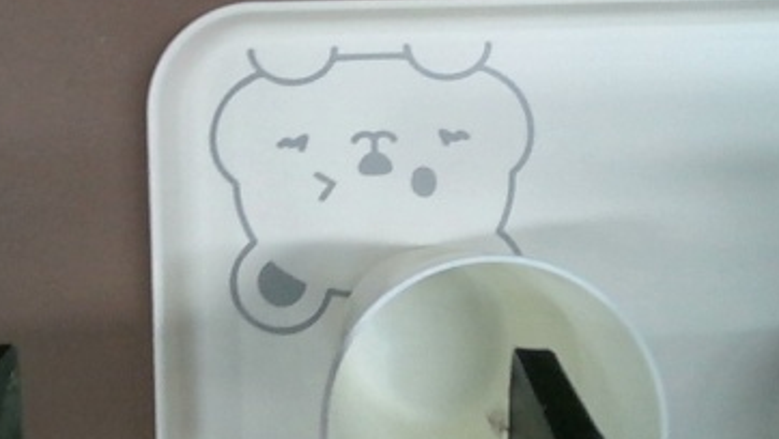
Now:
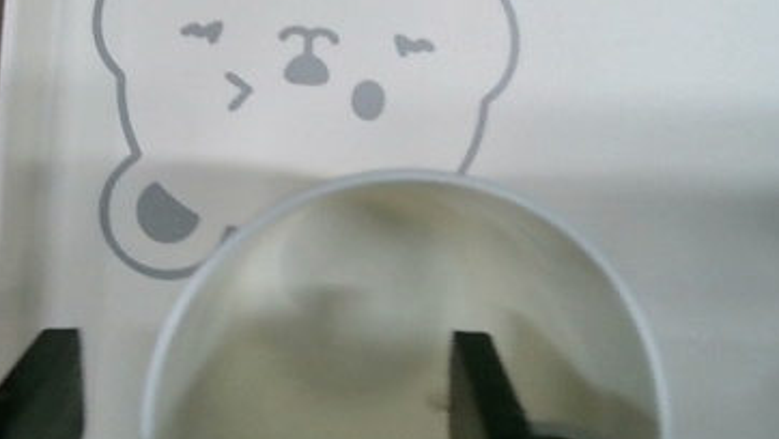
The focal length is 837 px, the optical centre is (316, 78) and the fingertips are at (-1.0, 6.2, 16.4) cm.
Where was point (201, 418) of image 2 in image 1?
out of view
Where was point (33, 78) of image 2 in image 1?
[173, 194]
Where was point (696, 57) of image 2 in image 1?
[667, 120]
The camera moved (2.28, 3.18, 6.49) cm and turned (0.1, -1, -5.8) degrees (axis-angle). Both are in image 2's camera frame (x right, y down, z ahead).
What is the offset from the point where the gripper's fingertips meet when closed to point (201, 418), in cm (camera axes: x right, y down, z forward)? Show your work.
Same point in image 1: out of view, so can't triangulate
Depth by eye ≈ 15.7 cm
Right of the camera = (x − centre x) × depth ÷ focal length = (201 − 316) × 15.7 ÷ 837 = -2.2 cm
Down from the camera = (y − centre y) × depth ÷ focal length = (418 − 78) × 15.7 ÷ 837 = 6.4 cm
From the fingertips = (right, down, depth) − fingertips = (-2.2, 6.4, 15.7) − (-1.0, 6.2, 16.4) = (-1.2, 0.2, -0.7) cm
Between the fingers? yes
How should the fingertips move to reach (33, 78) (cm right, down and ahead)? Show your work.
Same point in image 1: (173, 194)
Lens distortion: small
With the camera's turn undone = (173, 194) rotated by (-0.1, 1, 5.8) degrees = (177, 181)
Shift in x = 177 − 33 = 144 px
Pixels from centre = 177 − 316 = -139 px
Depth = (focal length × move right − pixels from centre × move ahead) ÷ shift = (837 × 2.28 − (-139) × 6.49) ÷ 144 = (1908.36 − (-902.11)) ÷ 144 = 2810.47 ÷ 144 = 19.5 cm
Right of the camera = (x − centre x) × depth ÷ focal length = (33 − 316) × 19.5 ÷ 837 = -6.6 cm
Down from the camera = (y − centre y) × depth ÷ focal length = (78 − 78) × 19.5 ÷ 837 = 0.0 cm
From the fingertips = (right, down, depth) − fingertips = (-6.6, 0.0, 19.5) − (-1.0, 6.2, 16.4) = (-5.6, -6.2, 3.1) cm
Between the fingers? no
